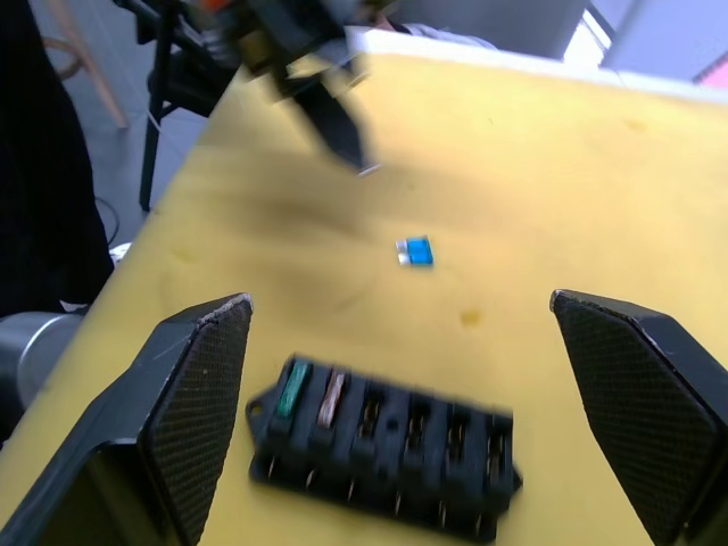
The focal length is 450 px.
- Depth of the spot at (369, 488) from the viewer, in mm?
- About 154 mm.
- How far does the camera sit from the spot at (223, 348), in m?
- About 0.083 m.
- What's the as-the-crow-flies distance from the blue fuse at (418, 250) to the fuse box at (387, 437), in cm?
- About 12.3 cm.
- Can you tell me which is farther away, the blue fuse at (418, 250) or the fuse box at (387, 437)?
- The blue fuse.
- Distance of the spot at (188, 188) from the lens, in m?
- About 0.269 m.
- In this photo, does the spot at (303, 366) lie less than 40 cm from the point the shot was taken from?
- Yes.
